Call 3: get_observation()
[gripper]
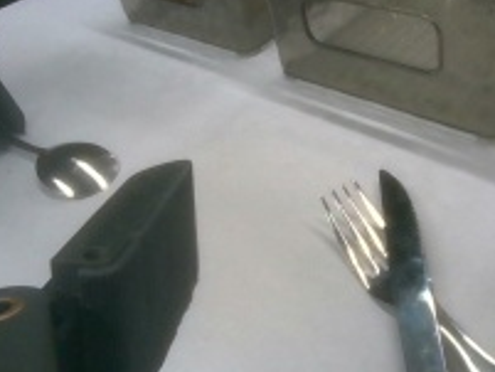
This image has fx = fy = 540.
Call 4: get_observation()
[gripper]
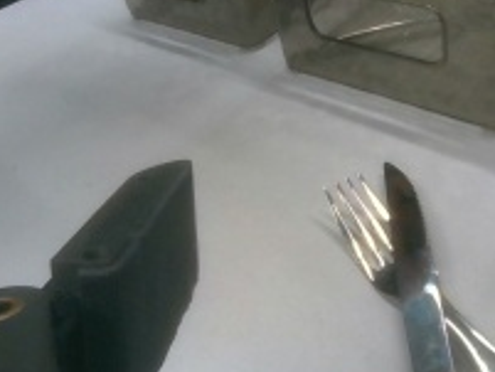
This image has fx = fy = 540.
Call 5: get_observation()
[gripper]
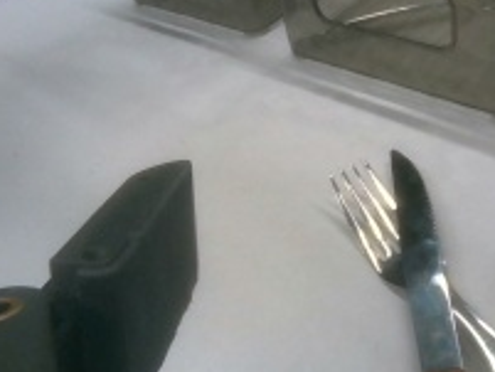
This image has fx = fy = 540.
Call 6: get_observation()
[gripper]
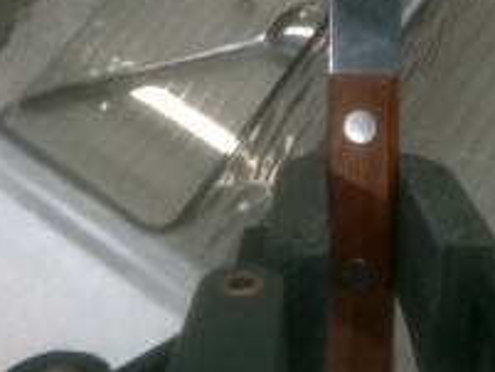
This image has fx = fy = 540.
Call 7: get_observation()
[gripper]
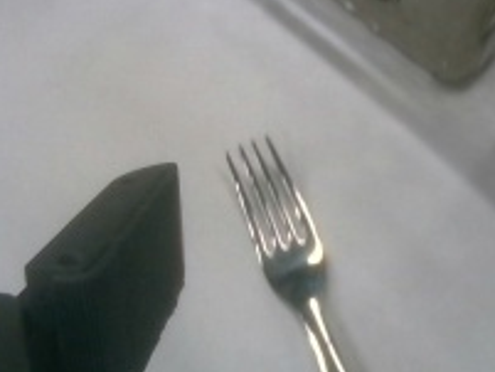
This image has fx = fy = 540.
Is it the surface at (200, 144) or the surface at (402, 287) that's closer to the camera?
surface at (402, 287)
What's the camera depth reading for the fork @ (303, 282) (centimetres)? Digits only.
20.2
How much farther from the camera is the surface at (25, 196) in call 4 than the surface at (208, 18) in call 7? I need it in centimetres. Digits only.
5.8
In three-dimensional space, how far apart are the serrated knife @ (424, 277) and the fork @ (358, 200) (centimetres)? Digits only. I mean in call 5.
5.5
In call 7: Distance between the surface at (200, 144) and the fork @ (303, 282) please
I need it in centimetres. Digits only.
7.4
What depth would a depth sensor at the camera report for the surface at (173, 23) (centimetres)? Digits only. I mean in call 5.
40.2
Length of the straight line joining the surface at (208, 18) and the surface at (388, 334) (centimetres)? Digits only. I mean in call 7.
16.0
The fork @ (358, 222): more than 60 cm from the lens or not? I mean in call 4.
no
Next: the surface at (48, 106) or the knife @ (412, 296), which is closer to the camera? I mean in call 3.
knife @ (412, 296)
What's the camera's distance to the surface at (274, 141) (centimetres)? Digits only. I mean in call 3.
29.3
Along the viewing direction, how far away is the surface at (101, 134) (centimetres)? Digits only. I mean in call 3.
33.8
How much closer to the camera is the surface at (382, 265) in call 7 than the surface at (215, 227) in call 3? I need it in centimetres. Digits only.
5.8
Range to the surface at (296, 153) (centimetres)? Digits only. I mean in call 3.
28.2
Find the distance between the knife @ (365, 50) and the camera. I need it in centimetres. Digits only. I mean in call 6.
8.1
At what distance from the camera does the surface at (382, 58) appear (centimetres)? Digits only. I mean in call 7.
22.4
